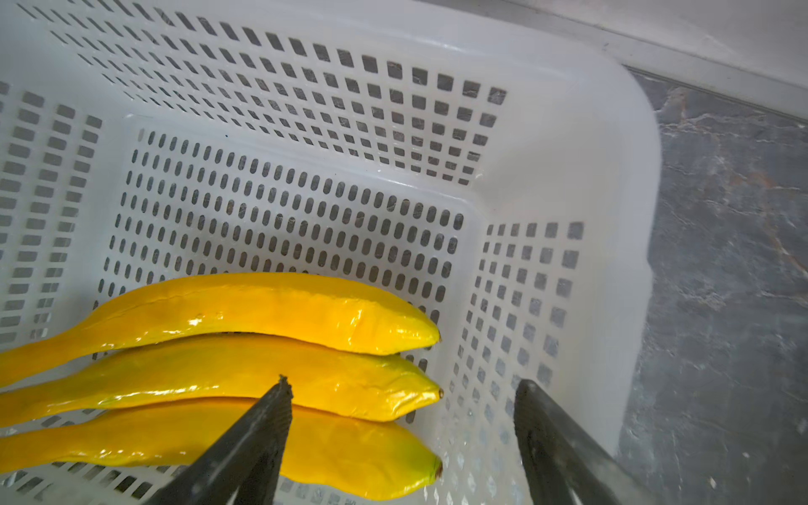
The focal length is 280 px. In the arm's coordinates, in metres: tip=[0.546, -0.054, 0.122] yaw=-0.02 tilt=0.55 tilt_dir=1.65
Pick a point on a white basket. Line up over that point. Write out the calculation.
White basket: pixel (424, 151)
Where the gripper would land: (408, 359)
Gap right in the image ≈ 0.009 m
Gap up in the image ≈ 0.103 m
Image right, in the arm's axes = (cos(yaw), sin(yaw)) = (cos(-0.02), sin(-0.02)) = (1.000, -0.020)
Image up, in the arm's axes = (-sin(yaw), cos(yaw)) = (0.020, 1.000)
Move = gap right * image right + gap up * image up = 0.009 * (1.000, -0.020) + 0.103 * (0.020, 1.000) = (0.011, 0.103) m
New position = tip + move = (0.546, -0.054) + (0.011, 0.103) = (0.557, 0.049) m
Length of the move = sqrt(0.011^2 + 0.103^2) = 0.104 m
Lined up to begin with (within 0.02 m)? 0.104 >= 0.02, so no
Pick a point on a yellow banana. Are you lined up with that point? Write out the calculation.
Yellow banana: pixel (366, 458)
Where the gripper would land: (408, 359)
Gap right in the image ≈ -0.020 m
Gap up in the image ≈ -0.041 m
Image right, in the arm's axes = (cos(yaw), sin(yaw)) = (cos(-0.02), sin(-0.02)) = (1.000, -0.020)
Image up, in the arm's axes = (-sin(yaw), cos(yaw)) = (0.020, 1.000)
Move = gap right * image right + gap up * image up = -0.020 * (1.000, -0.020) + (-0.041) * (0.020, 1.000) = (-0.021, -0.041) m
New position = tip + move = (0.546, -0.054) + (-0.021, -0.041) = (0.525, -0.095) m
Length of the move = sqrt((-0.021)^2 + (-0.041)^2) = 0.046 m
Lined up (within 0.02 m)? 0.046 >= 0.02, so no
